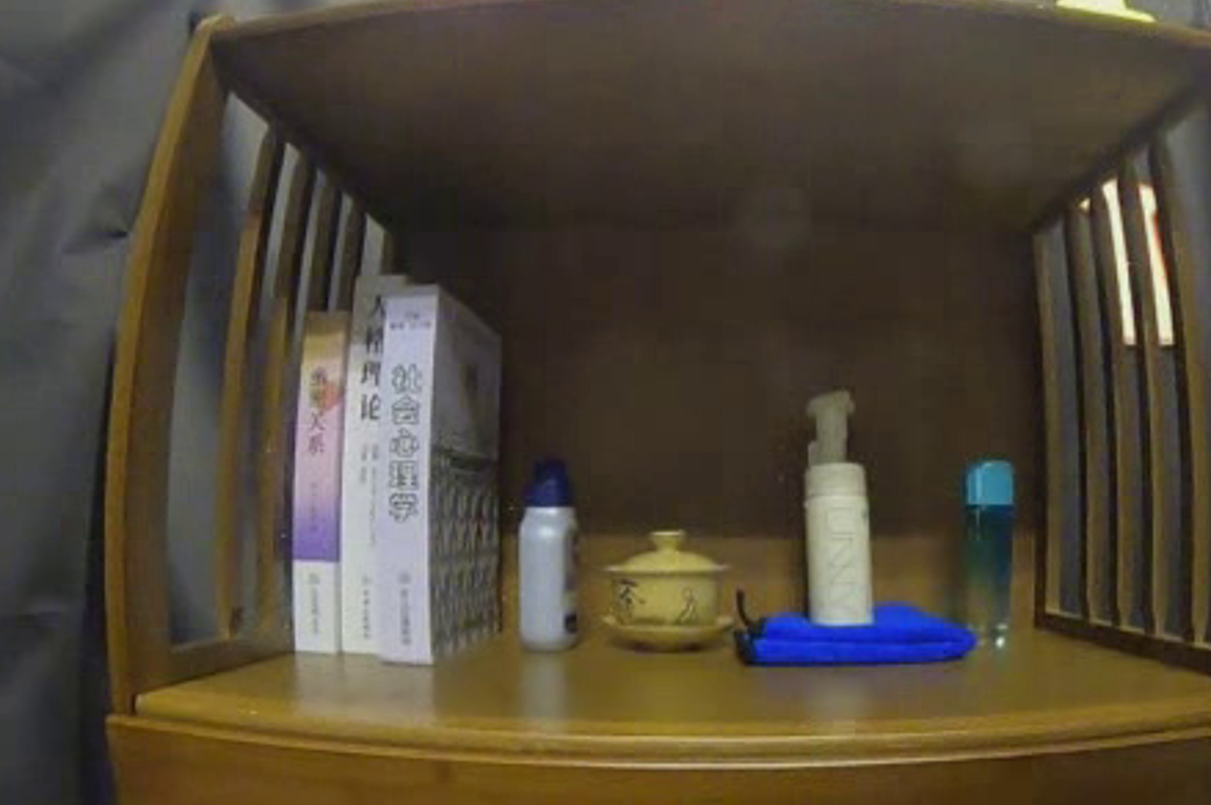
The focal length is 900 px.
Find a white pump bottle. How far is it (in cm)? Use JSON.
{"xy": [837, 516], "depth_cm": 61.2}
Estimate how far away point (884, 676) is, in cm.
48.3
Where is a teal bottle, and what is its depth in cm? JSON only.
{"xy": [986, 549], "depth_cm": 61.1}
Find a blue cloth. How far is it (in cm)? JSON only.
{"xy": [859, 638], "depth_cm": 53.0}
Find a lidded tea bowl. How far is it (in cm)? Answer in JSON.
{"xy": [668, 591], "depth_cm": 56.9}
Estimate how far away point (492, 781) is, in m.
0.325
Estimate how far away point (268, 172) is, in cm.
46.1
